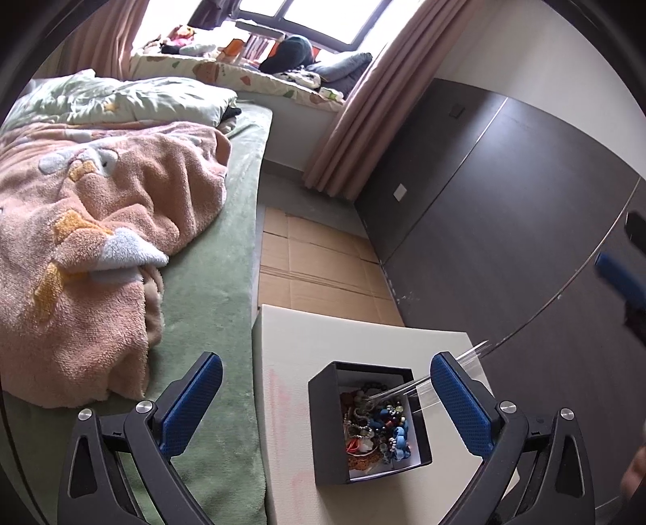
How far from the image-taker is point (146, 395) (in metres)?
0.161

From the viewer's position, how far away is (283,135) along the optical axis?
4.532 feet

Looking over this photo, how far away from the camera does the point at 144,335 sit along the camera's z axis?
162mm

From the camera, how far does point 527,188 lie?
0.633 m

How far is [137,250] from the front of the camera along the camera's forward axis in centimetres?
18.5

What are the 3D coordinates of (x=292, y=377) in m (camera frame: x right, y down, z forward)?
(-0.034, 0.103, 0.250)

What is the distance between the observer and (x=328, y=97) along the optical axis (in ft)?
4.069

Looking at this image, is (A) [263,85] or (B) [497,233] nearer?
(B) [497,233]

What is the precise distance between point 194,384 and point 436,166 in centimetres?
134.5

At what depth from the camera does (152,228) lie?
23.1cm

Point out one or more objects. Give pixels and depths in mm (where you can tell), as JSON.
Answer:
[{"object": "chain", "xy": [401, 444]}, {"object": "green sheet", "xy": [226, 282], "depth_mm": 294}, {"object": "cream table", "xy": [282, 363], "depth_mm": 257}, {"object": "pink blanket", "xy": [101, 226]}, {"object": "dark wardrobe wall", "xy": [504, 226], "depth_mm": 725}, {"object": "black jewelry box", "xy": [327, 428], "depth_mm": 193}]

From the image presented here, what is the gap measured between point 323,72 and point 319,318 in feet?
5.732

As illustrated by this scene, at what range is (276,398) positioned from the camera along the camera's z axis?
8.85 inches

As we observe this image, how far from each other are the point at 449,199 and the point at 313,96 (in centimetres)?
101.4

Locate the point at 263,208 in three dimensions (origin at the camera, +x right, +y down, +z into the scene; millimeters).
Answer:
(-324, -382, 1255)

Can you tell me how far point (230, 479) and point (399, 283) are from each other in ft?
3.838

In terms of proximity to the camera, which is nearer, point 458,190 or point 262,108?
point 458,190

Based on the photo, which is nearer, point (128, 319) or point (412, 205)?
point (128, 319)
